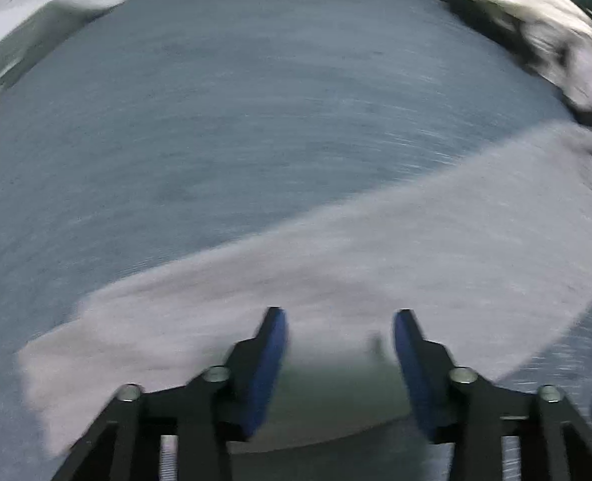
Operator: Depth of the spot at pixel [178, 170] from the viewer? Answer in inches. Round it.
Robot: ~8 inches
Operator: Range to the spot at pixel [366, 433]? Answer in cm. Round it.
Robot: ~13 centimeters
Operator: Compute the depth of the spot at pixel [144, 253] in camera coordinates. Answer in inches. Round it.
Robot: ~7 inches
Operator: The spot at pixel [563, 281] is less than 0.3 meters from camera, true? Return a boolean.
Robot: true
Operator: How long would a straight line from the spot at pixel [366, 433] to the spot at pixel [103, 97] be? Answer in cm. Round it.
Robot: ~37 centimeters
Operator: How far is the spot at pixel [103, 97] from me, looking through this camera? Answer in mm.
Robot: ~254 millimeters
